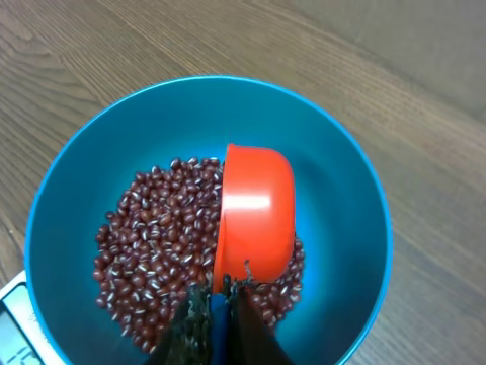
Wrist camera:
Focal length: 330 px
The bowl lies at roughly 0.180 m from the camera.
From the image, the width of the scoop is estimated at 0.030 m.
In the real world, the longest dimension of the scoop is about 0.053 m.
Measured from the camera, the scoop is 0.123 m away.
